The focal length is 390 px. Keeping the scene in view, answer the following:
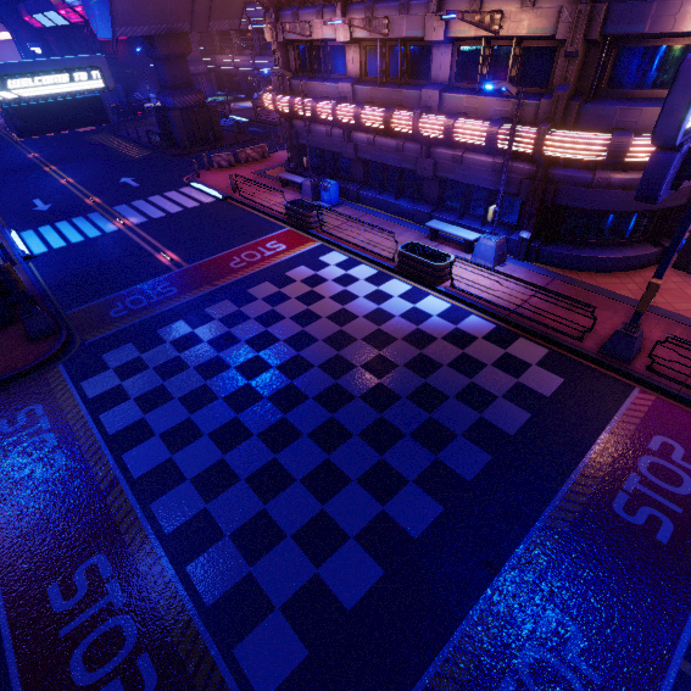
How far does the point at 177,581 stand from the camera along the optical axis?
24.0 feet

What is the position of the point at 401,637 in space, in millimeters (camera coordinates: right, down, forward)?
(951, 4959, 6395)

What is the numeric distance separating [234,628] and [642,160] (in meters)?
16.2

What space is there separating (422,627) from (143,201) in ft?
86.8

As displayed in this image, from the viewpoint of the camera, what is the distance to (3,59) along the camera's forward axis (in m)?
55.0

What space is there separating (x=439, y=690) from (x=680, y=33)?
53.5 feet

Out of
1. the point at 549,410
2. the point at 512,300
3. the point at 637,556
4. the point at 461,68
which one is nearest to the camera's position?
the point at 637,556

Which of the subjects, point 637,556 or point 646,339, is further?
point 646,339

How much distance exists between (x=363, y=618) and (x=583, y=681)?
3509mm

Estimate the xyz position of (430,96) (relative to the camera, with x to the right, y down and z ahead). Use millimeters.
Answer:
(3389, -9796, 15747)

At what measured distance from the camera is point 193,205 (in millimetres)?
23571

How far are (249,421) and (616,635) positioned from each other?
8632 mm

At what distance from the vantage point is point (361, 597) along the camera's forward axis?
6.91 metres

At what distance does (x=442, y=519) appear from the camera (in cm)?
793

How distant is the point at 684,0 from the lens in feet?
33.1

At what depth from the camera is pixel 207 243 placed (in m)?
19.3

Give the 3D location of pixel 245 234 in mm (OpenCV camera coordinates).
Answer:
(-4980, -5496, 19833)

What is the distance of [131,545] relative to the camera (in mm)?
7935

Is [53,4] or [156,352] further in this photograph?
[53,4]

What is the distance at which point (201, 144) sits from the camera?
113 ft

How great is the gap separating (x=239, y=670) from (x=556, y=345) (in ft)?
37.2

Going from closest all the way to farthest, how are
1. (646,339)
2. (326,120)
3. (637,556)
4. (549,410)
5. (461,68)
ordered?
(637,556)
(549,410)
(646,339)
(461,68)
(326,120)

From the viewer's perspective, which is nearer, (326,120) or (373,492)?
(373,492)
